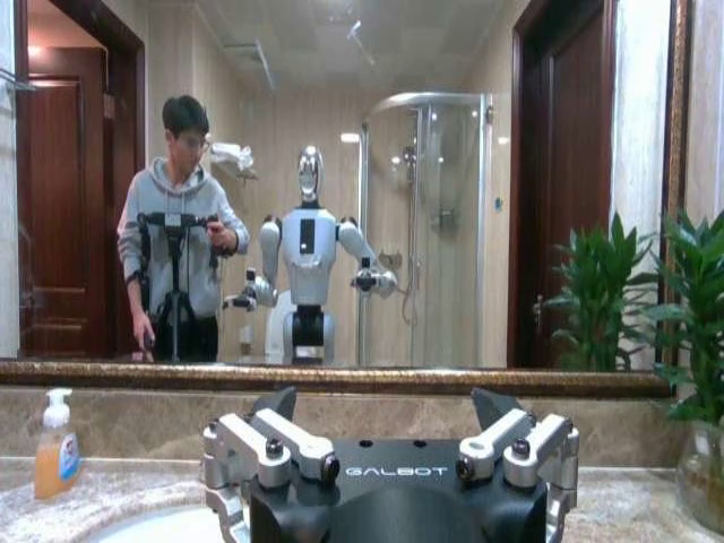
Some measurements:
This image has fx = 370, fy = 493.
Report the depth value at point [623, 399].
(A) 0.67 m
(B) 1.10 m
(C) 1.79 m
A
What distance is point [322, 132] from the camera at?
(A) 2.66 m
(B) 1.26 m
A
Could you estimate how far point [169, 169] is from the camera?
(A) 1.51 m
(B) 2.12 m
A
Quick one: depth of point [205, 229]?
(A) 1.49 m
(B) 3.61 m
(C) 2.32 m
A
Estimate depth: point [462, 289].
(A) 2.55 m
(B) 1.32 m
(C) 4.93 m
A
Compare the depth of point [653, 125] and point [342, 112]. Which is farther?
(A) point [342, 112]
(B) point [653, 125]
A
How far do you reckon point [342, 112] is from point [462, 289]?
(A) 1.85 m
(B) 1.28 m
B
